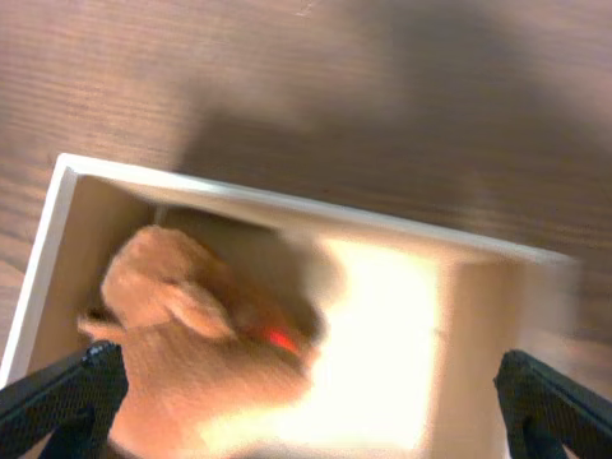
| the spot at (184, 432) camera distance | 162 millimetres |
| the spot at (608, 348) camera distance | 247 millimetres |
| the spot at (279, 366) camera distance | 180 millimetres |
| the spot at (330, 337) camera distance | 240 millimetres |
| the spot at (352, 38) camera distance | 263 millimetres |
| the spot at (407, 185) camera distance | 254 millimetres |
